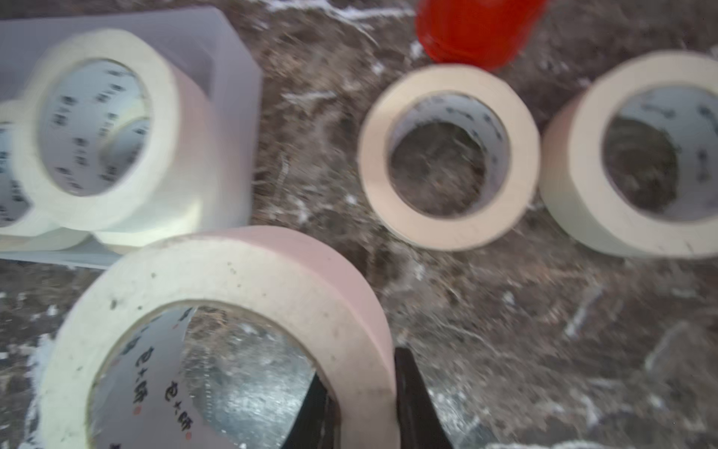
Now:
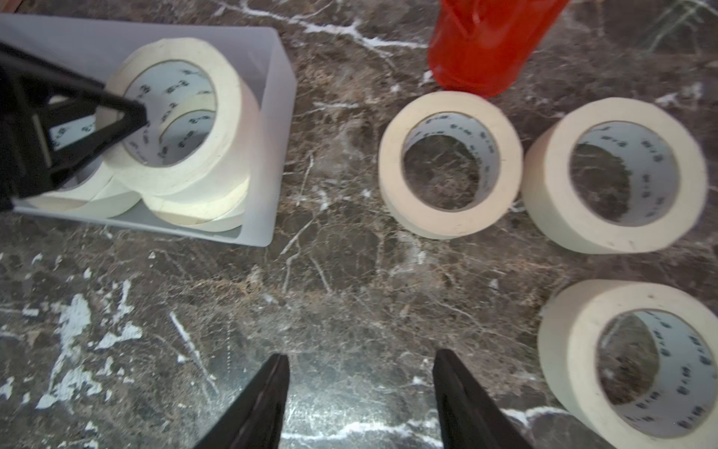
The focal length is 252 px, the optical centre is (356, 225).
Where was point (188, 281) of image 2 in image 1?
hidden
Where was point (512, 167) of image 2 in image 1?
[526, 157]
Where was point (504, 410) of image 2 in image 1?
[526, 447]
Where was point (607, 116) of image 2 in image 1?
[649, 80]
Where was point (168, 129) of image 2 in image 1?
[113, 144]
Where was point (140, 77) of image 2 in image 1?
[59, 86]
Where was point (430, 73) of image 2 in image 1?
[418, 45]
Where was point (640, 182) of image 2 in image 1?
[694, 161]
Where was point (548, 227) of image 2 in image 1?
[575, 227]
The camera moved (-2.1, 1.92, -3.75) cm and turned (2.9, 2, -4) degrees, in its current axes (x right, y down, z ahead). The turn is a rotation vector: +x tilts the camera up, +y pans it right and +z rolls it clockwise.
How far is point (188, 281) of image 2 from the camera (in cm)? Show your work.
Same point in image 1: hidden, so can't triangulate
Estimated depth ~ 24.9 cm
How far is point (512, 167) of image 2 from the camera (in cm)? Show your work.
Same point in image 1: (526, 157)
Lens distortion: small
With the camera's turn undone = (526, 157) rotated by (-2.9, -2, 4) degrees = (515, 183)
Shift in y = 183 - 167 = 16 px
Pixels from centre = 183 - 225 = -42 px
Depth = (focal length * move down - pixels from centre * move ahead) / shift = (252 * 1.92 - (-42) * (-3.75)) / 16 = (483.84 - 157.5) / 16 = 326.34 / 16 = 20.4 cm
